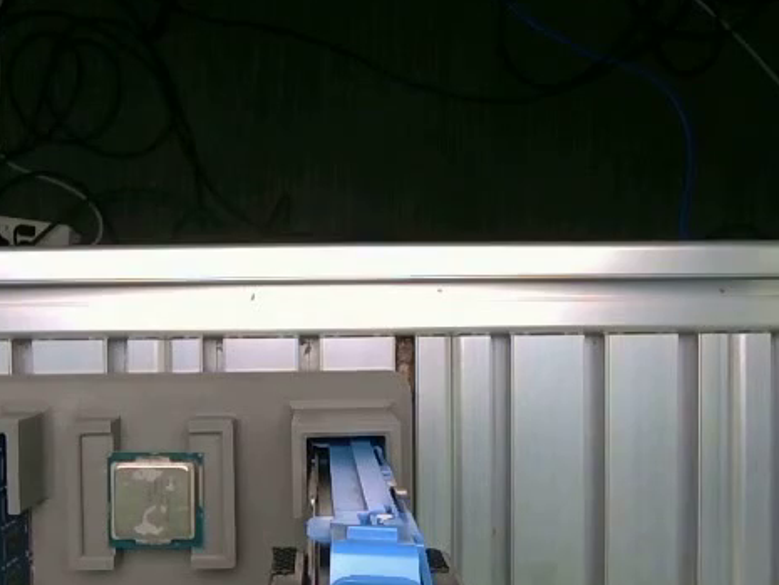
(1) If the robot finishes with the disk and moves on to the processor chip located at x=154, y=500, is its sideways motion in the image to the right or left?
Solution: left
(2) In which direction, rightward or leftward from the camera, would a sideways sweep of the disk bring it into contact with the processor chip located at x=154, y=500?
Solution: leftward
(3) If a photographer sorted just the disk and the processor chip located at x=154, y=500 into near and far layers, would the disk go in the foreground or the background?
Solution: the foreground
